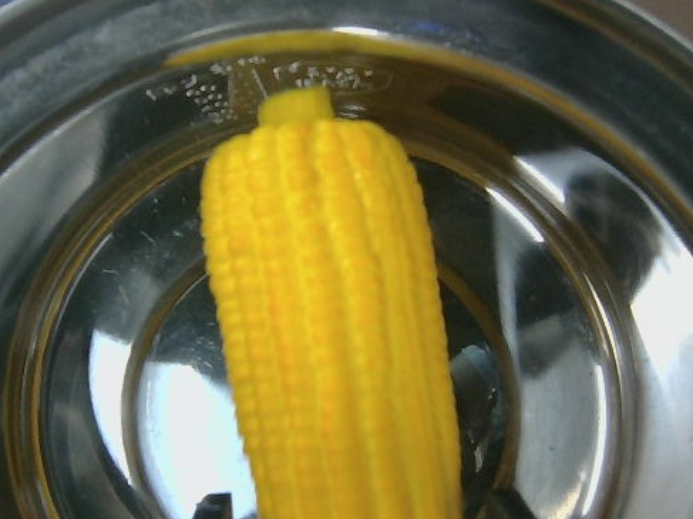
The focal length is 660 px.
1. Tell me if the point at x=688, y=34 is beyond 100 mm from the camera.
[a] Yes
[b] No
[a] Yes
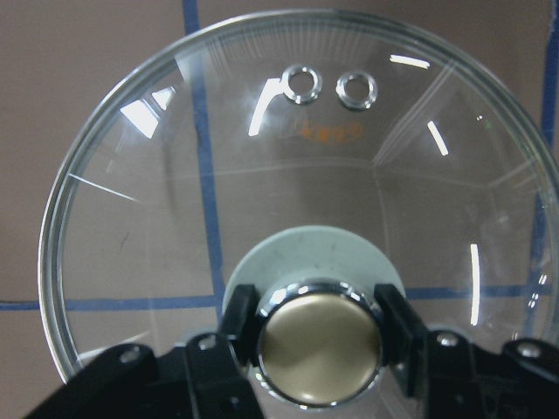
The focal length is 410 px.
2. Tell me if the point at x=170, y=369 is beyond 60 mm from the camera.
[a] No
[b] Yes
[b] Yes
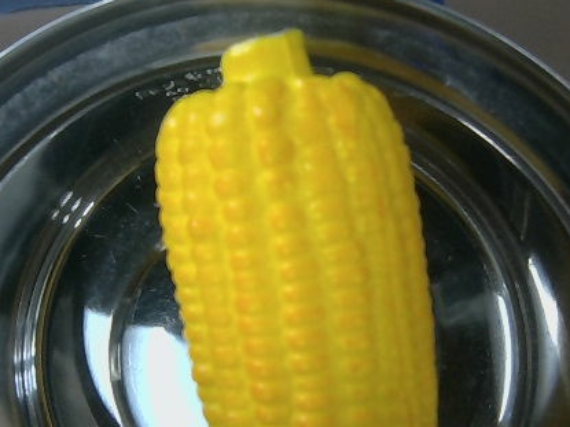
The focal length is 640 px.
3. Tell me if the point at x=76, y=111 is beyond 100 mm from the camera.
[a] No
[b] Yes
[b] Yes
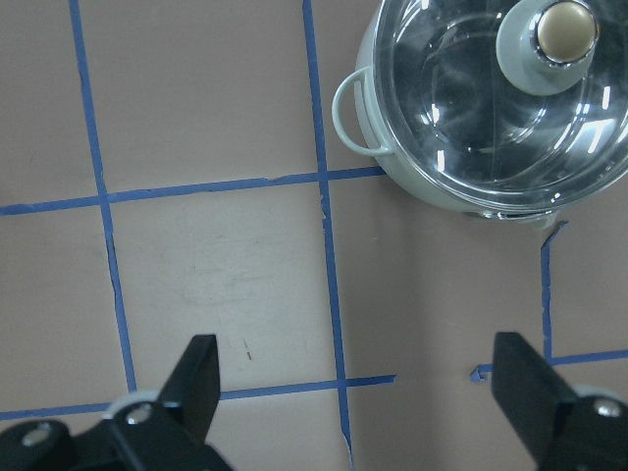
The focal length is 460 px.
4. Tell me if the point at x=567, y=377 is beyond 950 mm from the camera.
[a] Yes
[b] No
[b] No
